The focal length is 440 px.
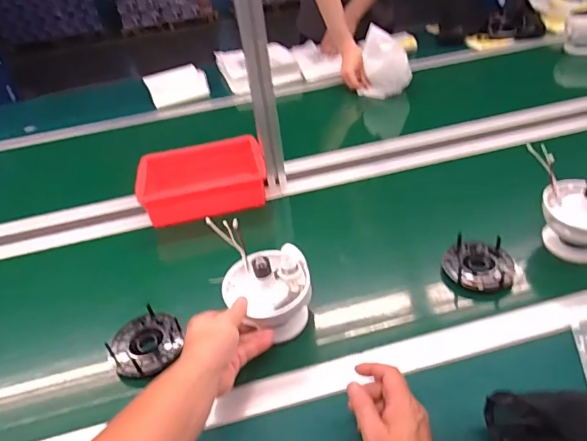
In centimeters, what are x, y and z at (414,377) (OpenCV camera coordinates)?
(16.2, 21.0, 59.6)

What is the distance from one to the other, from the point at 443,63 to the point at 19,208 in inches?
54.32

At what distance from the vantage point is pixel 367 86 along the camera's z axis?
1225 millimetres

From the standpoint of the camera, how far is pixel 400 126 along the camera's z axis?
1.269 m

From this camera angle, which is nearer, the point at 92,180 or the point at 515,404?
the point at 515,404

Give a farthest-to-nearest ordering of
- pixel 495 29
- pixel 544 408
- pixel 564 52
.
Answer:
1. pixel 495 29
2. pixel 564 52
3. pixel 544 408

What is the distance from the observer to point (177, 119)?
1.387 meters

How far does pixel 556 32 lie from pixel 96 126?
1468 millimetres

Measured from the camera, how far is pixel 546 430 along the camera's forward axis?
0.431 metres

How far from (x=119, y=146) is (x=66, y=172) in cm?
17.5

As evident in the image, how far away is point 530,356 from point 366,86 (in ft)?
2.842

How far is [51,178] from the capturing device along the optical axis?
1.353 metres

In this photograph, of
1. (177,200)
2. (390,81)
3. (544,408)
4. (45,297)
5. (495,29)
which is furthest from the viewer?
(495,29)

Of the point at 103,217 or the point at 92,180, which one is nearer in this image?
the point at 103,217

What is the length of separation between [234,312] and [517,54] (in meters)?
1.284

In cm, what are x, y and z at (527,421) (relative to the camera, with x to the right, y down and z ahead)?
(23.1, 19.8, 43.8)

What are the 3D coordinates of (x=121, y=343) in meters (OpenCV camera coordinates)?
(-0.244, 0.175, 0.630)

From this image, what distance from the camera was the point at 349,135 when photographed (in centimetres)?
148.6

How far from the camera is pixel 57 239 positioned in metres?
0.933

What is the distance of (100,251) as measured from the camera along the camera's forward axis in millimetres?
927

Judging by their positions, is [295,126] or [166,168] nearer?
[166,168]

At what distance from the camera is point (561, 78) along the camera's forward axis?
134.8 cm

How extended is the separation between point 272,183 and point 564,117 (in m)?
0.680
